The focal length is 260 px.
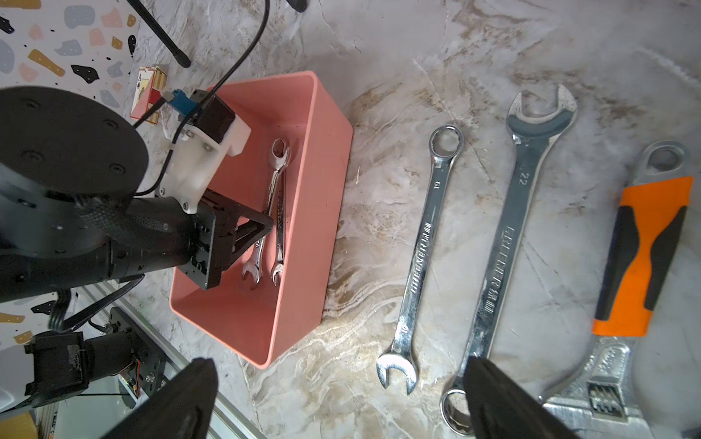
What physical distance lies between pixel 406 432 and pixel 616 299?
188mm

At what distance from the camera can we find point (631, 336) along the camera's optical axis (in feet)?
0.552

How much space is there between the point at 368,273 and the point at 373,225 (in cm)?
4.5

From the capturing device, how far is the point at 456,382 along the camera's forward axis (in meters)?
0.221

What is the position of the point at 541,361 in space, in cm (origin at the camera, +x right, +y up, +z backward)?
(14.0, -9.7, -19.7)

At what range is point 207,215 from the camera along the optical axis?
21.0cm

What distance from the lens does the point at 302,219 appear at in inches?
8.58

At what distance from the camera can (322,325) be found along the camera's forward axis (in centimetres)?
28.6

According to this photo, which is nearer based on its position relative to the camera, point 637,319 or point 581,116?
point 637,319

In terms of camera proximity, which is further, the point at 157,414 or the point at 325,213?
the point at 325,213

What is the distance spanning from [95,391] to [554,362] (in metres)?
0.777

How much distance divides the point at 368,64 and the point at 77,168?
259mm

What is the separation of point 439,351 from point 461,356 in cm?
1.7

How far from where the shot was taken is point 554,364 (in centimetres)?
19.4

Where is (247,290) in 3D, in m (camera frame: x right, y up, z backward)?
(-0.133, -0.086, -0.335)

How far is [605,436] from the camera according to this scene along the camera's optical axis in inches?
7.03

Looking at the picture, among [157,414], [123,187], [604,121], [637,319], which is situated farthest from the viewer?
[604,121]

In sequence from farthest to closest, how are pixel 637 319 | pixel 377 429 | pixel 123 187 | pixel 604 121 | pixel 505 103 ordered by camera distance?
pixel 377 429 > pixel 505 103 > pixel 604 121 > pixel 637 319 > pixel 123 187

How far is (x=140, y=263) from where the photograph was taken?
7.55 inches

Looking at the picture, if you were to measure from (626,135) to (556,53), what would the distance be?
0.075 m

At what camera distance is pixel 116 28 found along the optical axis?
57.7cm

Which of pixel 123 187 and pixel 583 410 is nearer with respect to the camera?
pixel 123 187

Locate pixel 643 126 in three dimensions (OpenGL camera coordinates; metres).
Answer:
(0.195, 0.058, -0.182)
